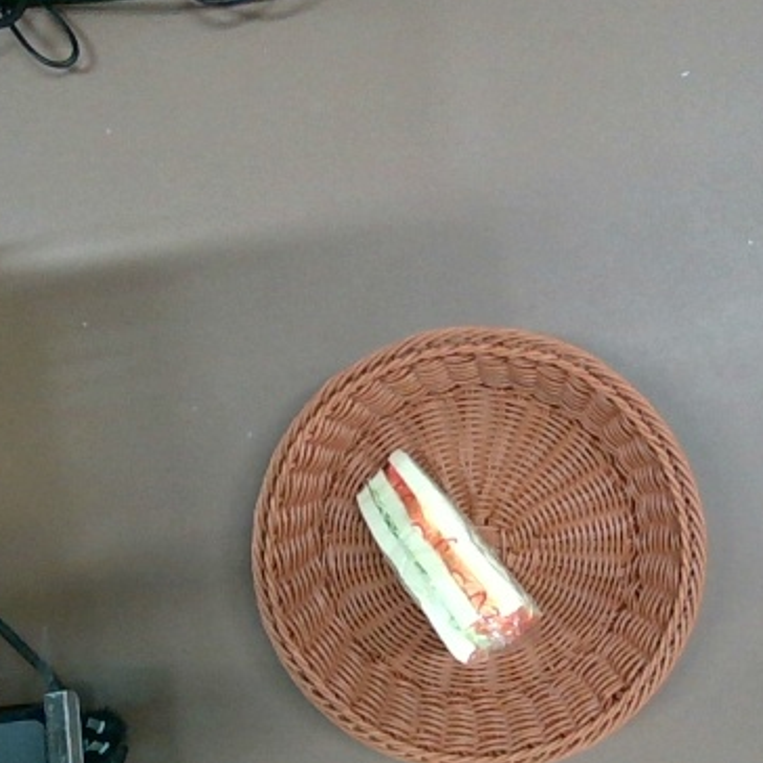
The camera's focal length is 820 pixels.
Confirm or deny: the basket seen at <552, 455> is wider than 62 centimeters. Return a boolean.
false
